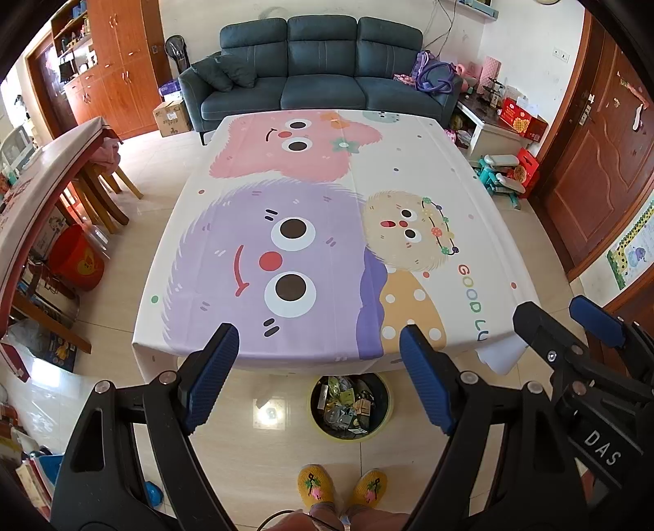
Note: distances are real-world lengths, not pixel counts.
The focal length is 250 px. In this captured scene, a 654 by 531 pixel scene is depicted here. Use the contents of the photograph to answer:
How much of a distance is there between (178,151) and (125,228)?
3.006 ft

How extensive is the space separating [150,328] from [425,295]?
1.325 ft

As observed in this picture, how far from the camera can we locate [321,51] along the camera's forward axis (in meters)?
1.744

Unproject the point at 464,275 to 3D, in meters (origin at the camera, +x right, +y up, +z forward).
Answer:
(0.230, -0.030, 0.355)

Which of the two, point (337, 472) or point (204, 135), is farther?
point (204, 135)

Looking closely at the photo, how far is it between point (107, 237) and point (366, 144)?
5.795ft

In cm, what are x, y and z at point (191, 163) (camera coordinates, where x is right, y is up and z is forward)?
(-103.1, 74.2, 172.6)

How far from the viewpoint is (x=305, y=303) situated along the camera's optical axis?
331mm

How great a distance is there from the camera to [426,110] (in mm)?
1593

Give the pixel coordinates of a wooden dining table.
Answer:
(36, 171)

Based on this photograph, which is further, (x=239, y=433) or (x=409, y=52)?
(x=409, y=52)

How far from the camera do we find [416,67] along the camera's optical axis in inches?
68.04

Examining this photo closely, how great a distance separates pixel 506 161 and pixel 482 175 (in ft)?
0.870

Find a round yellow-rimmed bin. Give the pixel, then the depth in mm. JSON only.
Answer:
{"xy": [350, 406], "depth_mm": 733}

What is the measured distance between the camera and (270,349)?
0.293 metres

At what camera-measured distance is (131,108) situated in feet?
6.293

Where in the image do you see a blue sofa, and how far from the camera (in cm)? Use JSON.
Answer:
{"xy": [318, 77], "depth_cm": 184.3}

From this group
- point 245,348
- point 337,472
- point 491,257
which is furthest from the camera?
point 337,472

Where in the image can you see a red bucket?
[77,257]

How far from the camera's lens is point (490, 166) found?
1517mm

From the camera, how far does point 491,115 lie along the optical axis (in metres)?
1.490
